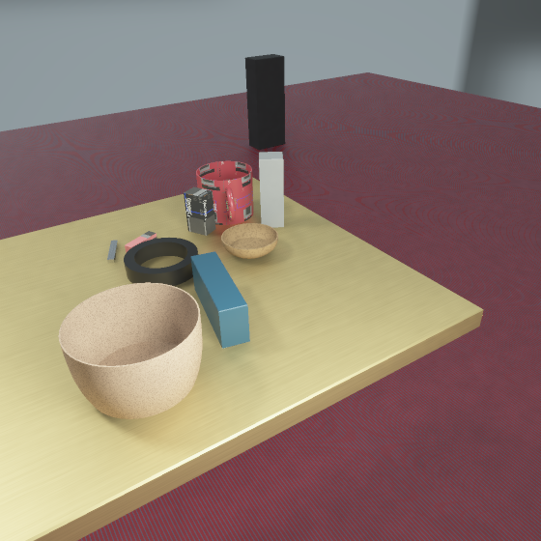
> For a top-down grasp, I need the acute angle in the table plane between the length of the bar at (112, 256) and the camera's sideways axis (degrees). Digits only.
80
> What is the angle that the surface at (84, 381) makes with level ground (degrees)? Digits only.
86
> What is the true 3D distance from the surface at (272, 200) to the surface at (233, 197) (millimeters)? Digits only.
66
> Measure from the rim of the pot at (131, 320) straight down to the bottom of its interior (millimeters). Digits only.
74
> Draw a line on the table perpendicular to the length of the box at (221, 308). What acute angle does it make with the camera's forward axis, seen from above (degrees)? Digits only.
69
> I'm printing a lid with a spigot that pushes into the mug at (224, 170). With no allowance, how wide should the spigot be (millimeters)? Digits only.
92
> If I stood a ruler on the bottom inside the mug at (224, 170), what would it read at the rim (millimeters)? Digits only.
77
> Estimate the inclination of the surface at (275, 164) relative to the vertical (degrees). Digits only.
2
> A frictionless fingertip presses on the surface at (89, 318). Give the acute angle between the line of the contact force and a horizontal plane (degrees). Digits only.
2
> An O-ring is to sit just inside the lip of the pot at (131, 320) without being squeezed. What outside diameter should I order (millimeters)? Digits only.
134
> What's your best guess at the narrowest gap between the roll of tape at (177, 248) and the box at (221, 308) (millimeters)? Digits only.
26
